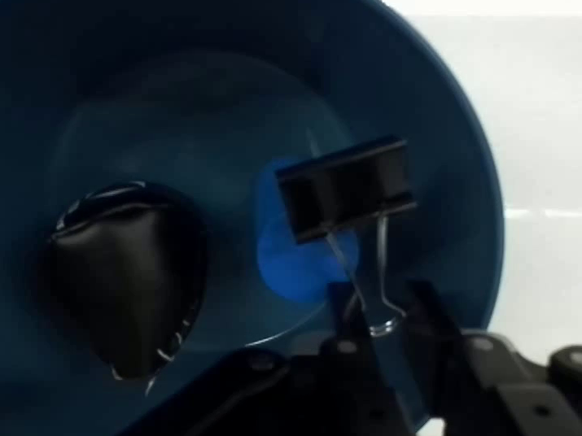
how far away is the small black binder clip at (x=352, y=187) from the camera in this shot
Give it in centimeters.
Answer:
15.6 cm
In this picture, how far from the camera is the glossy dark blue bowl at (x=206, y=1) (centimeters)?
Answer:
17.1 cm
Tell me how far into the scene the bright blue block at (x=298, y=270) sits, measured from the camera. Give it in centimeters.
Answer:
18.1 cm
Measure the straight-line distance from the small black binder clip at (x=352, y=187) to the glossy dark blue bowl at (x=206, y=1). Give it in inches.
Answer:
2.7 in
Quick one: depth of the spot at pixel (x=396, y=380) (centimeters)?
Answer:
21.1 cm
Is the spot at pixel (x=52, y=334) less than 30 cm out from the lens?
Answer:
yes
